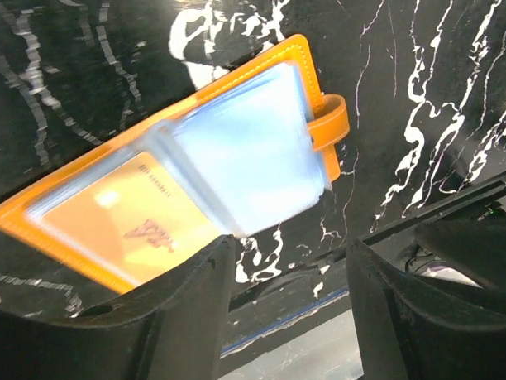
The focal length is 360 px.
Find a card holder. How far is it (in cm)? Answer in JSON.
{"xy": [16, 222], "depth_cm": 15.3}
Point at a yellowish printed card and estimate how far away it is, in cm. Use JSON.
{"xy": [127, 218], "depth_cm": 17.8}
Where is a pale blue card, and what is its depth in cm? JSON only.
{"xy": [248, 149], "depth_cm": 18.2}
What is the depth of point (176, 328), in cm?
7.8
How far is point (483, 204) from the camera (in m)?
0.421
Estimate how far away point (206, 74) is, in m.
0.158
